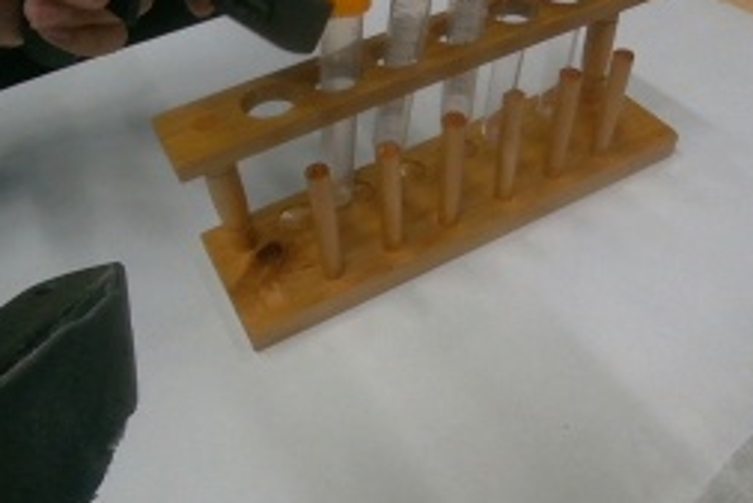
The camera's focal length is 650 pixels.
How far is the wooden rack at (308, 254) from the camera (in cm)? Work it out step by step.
Physical size ~ 21.2 cm
Edges: (203, 234), (631, 54)
Apparent size = sqrt((631 - 203)**2 + (234 - 54)**2) = 464 px
Depth = focal length * physical size / apparent size = 650 * 21.2 / 464 = 29.7 cm
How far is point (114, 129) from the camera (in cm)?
39.4
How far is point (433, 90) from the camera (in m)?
0.396
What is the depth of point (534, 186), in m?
0.315
